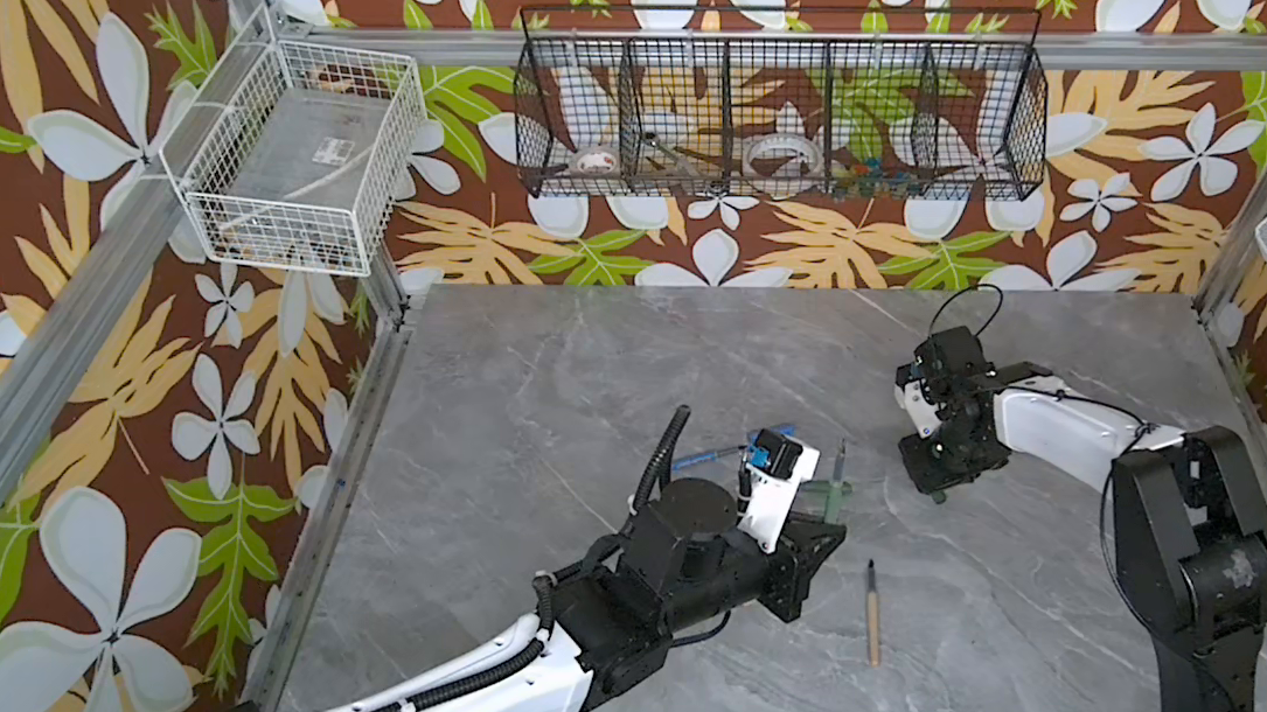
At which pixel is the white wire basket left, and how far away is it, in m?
(297, 155), 0.874 m
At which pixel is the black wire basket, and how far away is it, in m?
(632, 100), 0.986 m
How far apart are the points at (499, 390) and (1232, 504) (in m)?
0.87
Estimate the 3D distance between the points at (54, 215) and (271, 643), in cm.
52.0
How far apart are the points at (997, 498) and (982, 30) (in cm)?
53.7
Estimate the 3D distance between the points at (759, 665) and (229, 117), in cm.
76.5
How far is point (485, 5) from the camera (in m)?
0.93
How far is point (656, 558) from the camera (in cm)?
58.6
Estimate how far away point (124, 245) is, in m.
0.70
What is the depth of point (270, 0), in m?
0.91
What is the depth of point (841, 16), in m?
0.94
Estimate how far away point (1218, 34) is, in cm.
95.2
